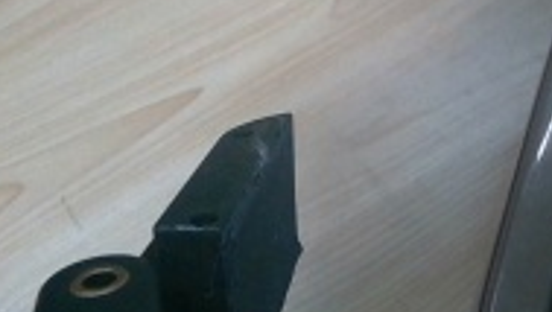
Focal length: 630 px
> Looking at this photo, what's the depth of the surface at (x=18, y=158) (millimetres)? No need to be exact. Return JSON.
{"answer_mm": 250}
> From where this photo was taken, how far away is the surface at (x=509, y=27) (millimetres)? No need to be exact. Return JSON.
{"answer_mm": 261}
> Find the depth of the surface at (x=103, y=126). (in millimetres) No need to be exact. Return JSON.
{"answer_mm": 254}
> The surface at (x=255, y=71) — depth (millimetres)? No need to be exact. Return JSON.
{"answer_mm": 260}
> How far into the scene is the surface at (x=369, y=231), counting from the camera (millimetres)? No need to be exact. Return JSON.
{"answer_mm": 226}
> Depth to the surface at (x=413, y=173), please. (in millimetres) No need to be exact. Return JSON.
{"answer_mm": 234}
